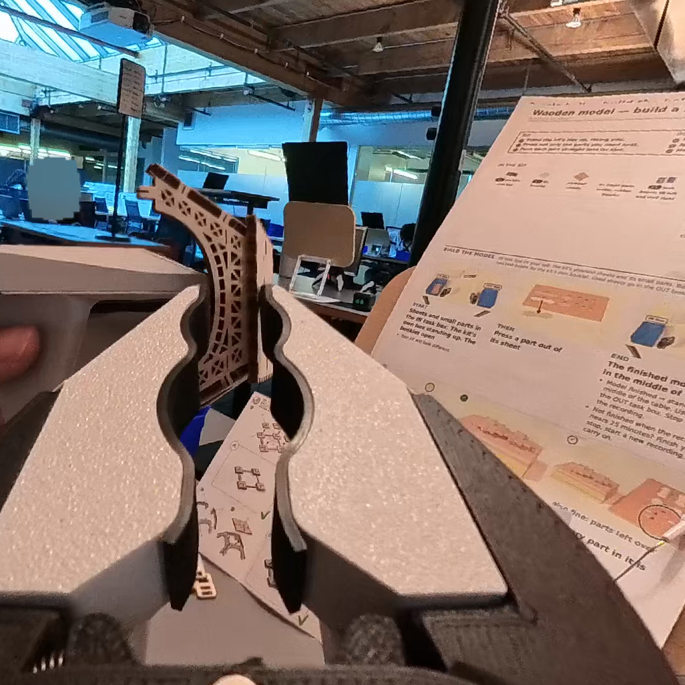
### Looking at this photo, what's the depth of the surface at (547, 178) (m)? No need to be exact. Leave out the unit.
0.56

### Quick one: the surface at (619, 107) nearer the lens than the surface at (468, 436)? Yes or no?
No

### What's the camera's distance to the surface at (286, 301) (m)? No need to be exact. Leave out the unit.
0.12

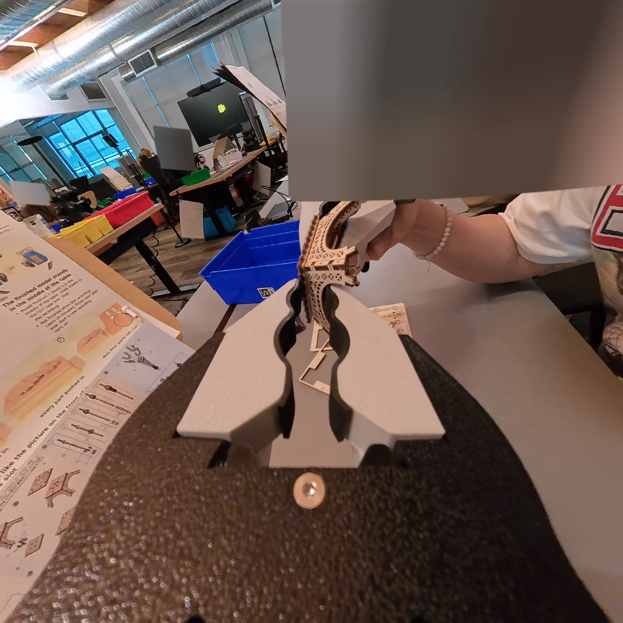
### Looking at this photo, what's the depth of the surface at (160, 426) (m)? No need to be exact. Leave out the unit.
0.07

### Quick one: the surface at (339, 479) nearer the lens than the surface at (262, 179)? Yes or no?
Yes

### What's the camera's distance to the surface at (202, 459) (m)? No need to be exact. Leave out the unit.
0.06

